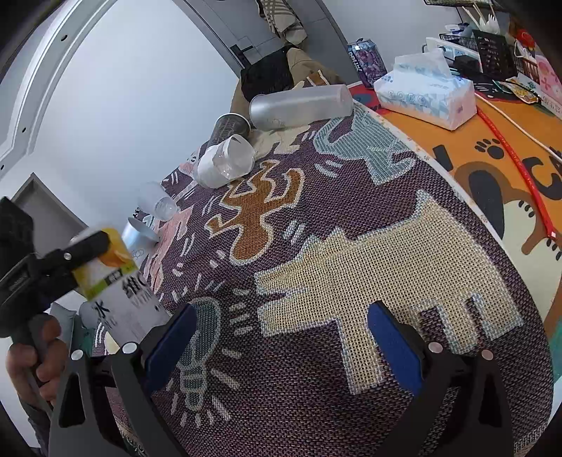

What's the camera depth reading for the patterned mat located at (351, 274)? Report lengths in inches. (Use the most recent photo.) The camera is 6.1 inches from the patterned mat located at (351, 274).
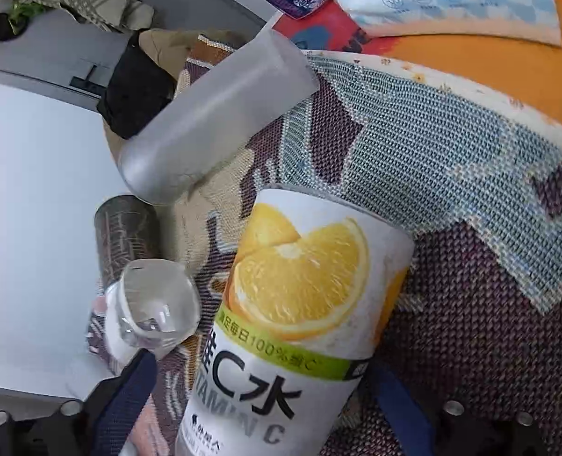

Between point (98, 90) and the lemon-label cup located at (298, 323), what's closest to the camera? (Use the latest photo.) That would be the lemon-label cup located at (298, 323).
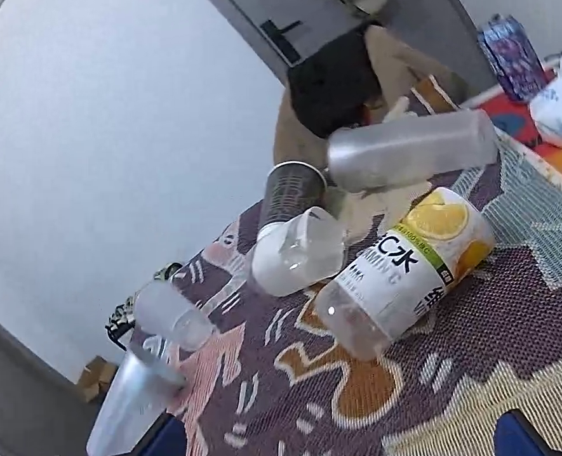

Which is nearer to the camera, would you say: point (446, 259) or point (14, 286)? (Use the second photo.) Pretty sure it's point (446, 259).
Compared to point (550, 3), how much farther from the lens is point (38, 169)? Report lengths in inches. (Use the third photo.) By about 42.6 inches.
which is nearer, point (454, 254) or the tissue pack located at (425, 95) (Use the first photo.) That would be point (454, 254).
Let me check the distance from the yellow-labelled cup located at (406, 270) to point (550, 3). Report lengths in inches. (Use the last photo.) Best guess: 47.1 inches.
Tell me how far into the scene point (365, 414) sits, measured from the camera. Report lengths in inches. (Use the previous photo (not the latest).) Point (365, 414) sits about 4.0 inches away.
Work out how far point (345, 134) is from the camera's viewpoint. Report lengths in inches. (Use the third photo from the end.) I'd say 10.8 inches.
